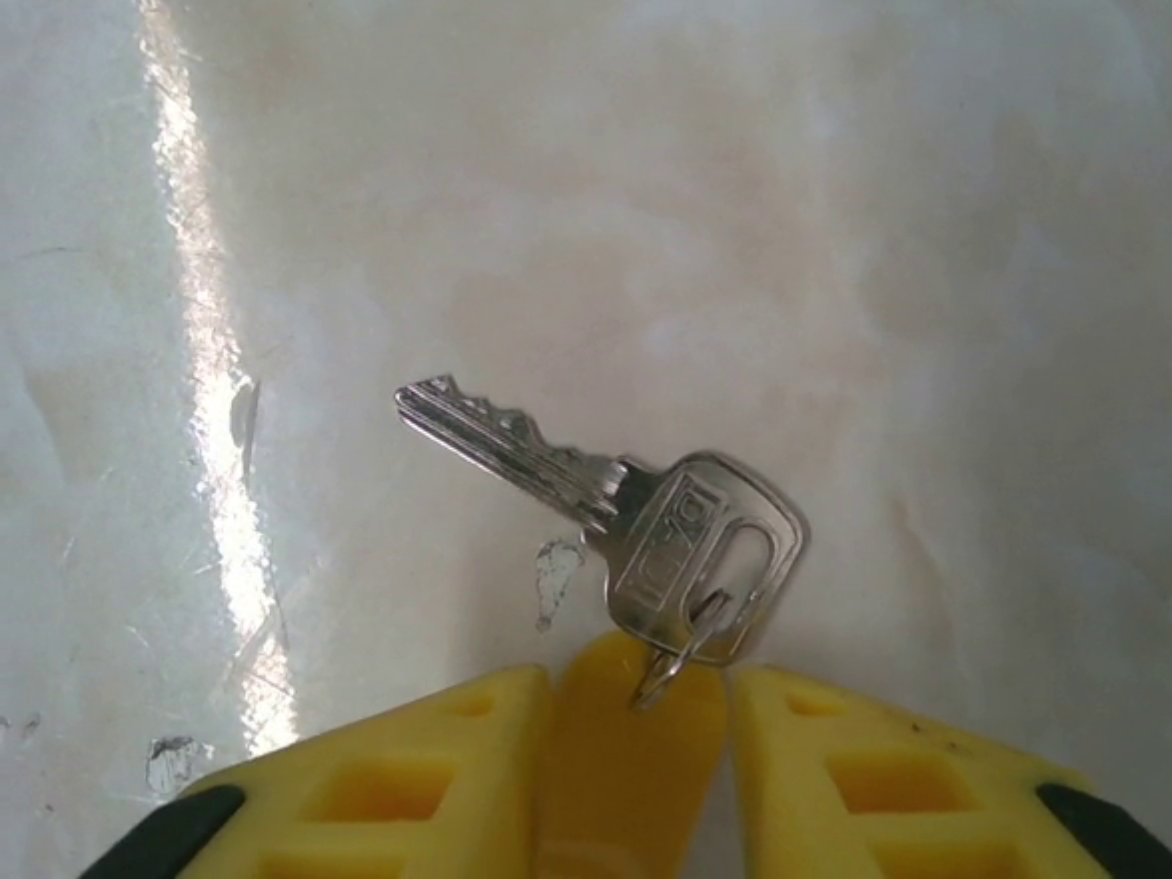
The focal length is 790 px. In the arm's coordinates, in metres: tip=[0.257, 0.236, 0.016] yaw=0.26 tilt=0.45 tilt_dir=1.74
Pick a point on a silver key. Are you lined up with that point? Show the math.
Silver key: pixel (689, 530)
Spot straight below the gripper: (642, 689)
Gap right in the picture ≈ 0.006 m
Gap up in the picture ≈ 0.020 m
Picture right, in the arm's axes = (cos(yaw), sin(yaw)) = (cos(0.26), sin(0.26)) = (0.966, 0.257)
Picture up, in the arm's axes = (-sin(yaw), cos(yaw)) = (-0.257, 0.966)
Move = gap right × picture right + gap up × picture up = 0.006 × (0.966, 0.257) + 0.020 × (-0.257, 0.966) = (0.001, 0.021) m
Goal = tip + move = (0.257, 0.236) + (0.001, 0.021) = (0.258, 0.257) m
Length of the move = √(0.001² + 0.021²) = 0.021 m
Lined up (within 0.02 m)? 0.021 ≥ 0.02, so no
